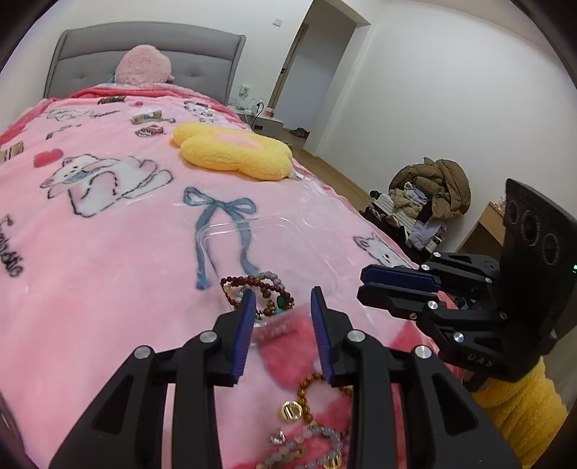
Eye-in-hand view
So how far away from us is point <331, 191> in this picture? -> 0.624 m
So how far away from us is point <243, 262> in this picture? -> 0.258 m
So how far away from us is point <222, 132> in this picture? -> 0.520 m
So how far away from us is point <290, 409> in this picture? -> 0.140 m
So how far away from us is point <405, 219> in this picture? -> 1.406 m
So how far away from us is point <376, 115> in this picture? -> 1.917 m
